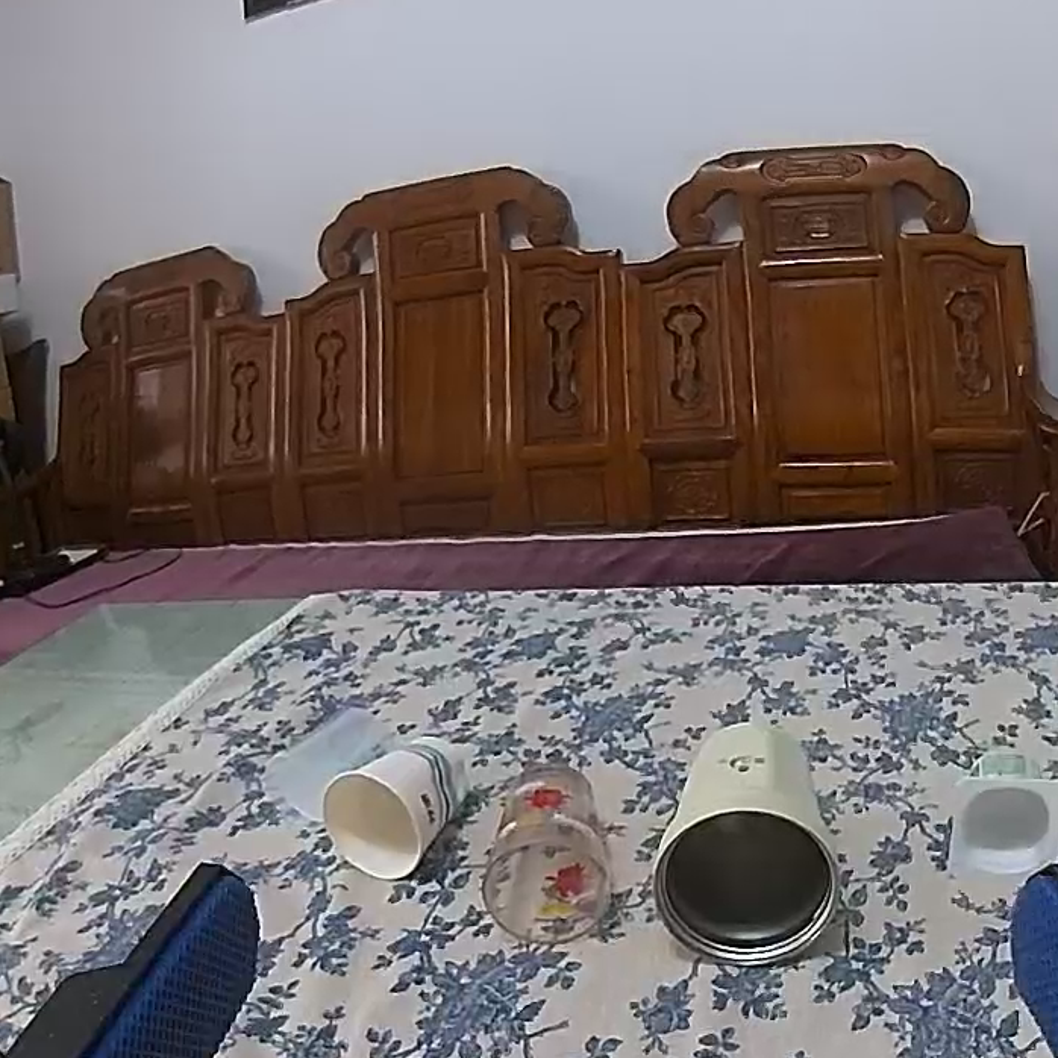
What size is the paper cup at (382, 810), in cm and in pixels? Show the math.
Actual span: about 9.6 cm
Edges: (346, 862), (434, 740)
Apparent span = sqrt((434 - 346)^2 + (862 - 740)^2) = 150 px
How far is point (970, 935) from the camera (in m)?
0.45
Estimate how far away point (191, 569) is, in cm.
168.4
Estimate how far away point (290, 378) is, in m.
1.77
